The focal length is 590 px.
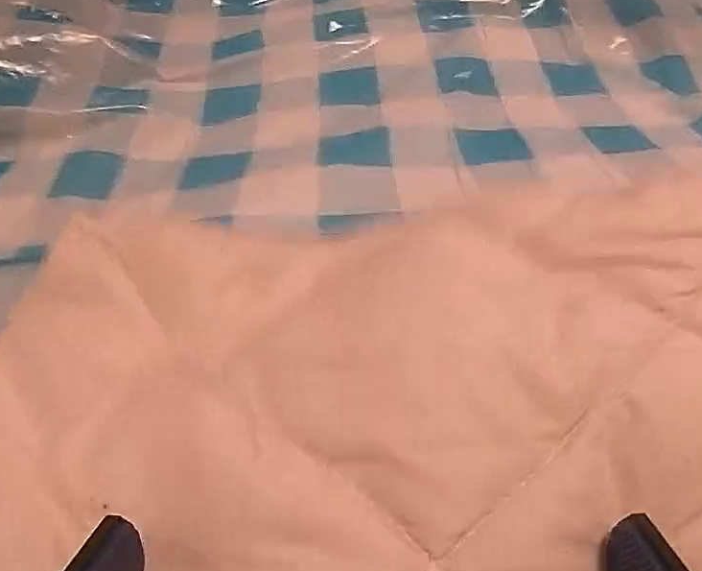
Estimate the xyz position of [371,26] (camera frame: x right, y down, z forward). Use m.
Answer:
(0.020, -0.276, 0.594)

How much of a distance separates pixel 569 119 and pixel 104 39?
1.508 ft

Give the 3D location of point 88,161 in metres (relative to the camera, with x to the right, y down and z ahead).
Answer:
(-0.221, -0.110, 0.467)

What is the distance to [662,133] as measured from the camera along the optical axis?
0.458 metres

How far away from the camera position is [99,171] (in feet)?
1.510

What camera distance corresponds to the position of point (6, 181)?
44.7cm

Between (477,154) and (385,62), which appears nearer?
(477,154)

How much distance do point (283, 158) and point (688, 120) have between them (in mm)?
363

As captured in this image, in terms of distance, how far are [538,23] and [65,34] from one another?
49.0 centimetres

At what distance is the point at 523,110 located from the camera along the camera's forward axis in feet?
1.648

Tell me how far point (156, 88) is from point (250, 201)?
22.7cm

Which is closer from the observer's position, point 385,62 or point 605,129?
point 605,129

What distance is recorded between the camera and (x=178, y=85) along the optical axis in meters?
0.556

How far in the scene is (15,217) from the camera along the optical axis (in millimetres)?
414

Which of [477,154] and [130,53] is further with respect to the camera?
[130,53]

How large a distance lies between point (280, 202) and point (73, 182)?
0.184 meters

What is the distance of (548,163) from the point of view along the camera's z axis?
16.98 inches

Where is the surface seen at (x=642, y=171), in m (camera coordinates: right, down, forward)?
(0.217, -0.091, 0.408)

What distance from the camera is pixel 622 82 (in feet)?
1.732

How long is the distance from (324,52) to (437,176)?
237 millimetres

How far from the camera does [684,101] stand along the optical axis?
1.622 ft
